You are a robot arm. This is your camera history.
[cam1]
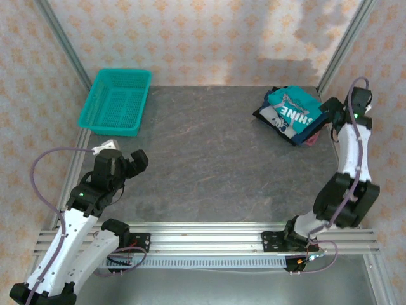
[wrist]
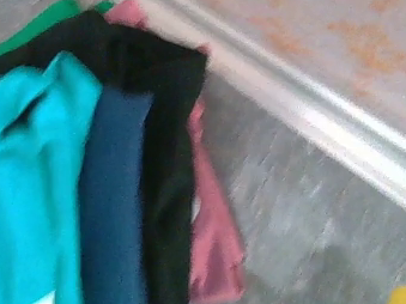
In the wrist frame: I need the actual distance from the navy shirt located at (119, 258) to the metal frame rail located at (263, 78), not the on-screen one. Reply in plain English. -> The distance separating the navy shirt located at (119, 258) and the metal frame rail located at (263, 78) is roughly 20 cm.
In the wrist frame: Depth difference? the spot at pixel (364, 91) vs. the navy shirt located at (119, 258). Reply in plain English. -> Taking the navy shirt located at (119, 258) as the reference, the spot at pixel (364, 91) is farther away by 13 cm.
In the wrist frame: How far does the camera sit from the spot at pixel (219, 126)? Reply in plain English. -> The spot at pixel (219, 126) is at a depth of 33 cm.
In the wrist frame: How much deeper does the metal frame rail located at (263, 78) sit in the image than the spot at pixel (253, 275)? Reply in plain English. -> Compared with the spot at pixel (253, 275), the metal frame rail located at (263, 78) is farther from the lens by 6 cm.
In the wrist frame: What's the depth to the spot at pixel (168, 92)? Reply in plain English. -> The spot at pixel (168, 92) appears at a camera distance of 25 cm.
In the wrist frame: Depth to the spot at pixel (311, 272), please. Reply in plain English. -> The spot at pixel (311, 272) lies at roughly 29 cm from the camera.
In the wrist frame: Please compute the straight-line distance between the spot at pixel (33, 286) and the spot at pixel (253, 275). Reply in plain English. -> The vector from the spot at pixel (33, 286) to the spot at pixel (253, 275) has a length of 16 cm.
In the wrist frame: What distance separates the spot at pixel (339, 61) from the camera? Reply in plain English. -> In camera coordinates, the spot at pixel (339, 61) has a depth of 32 cm.
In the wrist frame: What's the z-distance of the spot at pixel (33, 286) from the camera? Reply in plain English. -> From the lens, the spot at pixel (33, 286) is about 18 cm away.
